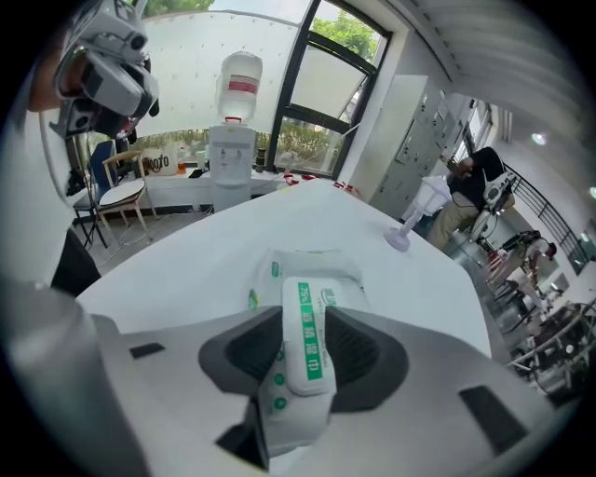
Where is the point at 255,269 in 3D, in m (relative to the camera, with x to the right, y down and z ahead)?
(-0.060, 0.043, 0.171)

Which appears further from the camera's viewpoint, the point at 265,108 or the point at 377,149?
the point at 377,149

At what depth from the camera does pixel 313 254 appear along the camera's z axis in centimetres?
16.0

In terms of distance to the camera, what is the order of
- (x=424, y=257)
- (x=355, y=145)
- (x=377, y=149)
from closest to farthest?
(x=424, y=257) → (x=377, y=149) → (x=355, y=145)

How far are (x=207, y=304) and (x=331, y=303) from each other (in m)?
0.130

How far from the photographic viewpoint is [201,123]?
971 millimetres

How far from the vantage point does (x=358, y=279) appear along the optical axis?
0.158 metres

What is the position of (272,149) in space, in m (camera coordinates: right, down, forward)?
(-0.322, -0.910, 1.317)

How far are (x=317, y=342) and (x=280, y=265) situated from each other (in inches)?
3.15

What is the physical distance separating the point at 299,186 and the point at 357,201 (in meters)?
0.205

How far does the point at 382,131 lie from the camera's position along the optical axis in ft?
3.674

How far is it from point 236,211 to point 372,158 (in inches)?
61.25

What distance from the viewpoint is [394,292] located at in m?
0.204

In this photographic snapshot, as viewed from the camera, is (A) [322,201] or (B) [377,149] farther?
(B) [377,149]

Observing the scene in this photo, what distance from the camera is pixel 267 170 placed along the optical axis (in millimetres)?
1455

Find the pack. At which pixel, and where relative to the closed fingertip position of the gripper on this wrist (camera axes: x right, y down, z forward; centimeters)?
[312,273], offset (1.7, -1.3, 4.0)

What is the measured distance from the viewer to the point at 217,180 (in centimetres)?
88.8

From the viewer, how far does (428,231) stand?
2.033 m
